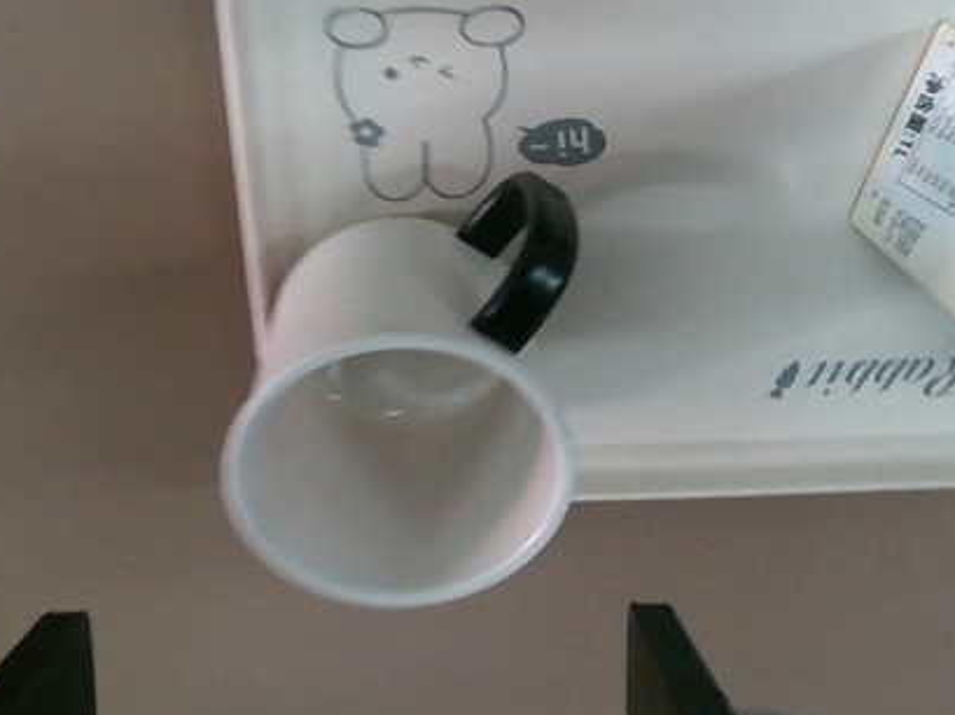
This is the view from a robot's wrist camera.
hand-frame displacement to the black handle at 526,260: Right by 3.7 centimeters, then up by 6.2 centimeters, then forward by 7.7 centimeters
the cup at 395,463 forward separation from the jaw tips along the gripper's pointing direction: 15.4 centimeters
